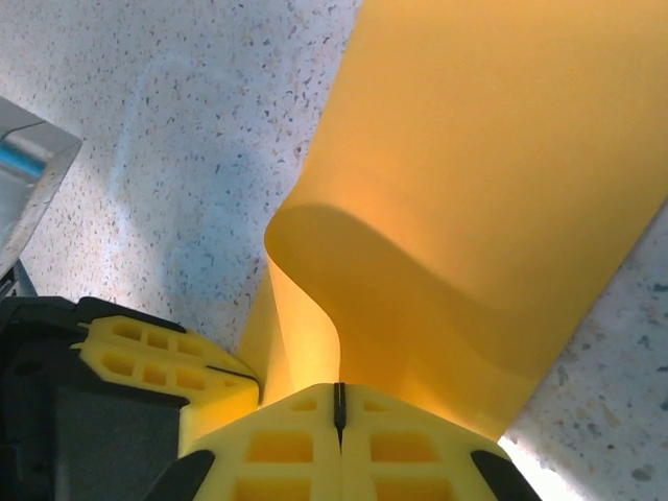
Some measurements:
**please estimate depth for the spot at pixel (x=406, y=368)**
Depth: 4.7 inches.

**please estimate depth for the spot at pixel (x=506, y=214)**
Depth: 4.0 inches.

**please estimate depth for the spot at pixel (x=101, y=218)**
Depth: 9.7 inches.

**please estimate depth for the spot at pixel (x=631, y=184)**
Depth: 3.4 inches.

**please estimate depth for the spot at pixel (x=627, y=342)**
Depth: 3.4 inches.

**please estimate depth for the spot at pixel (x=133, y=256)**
Depth: 8.8 inches.

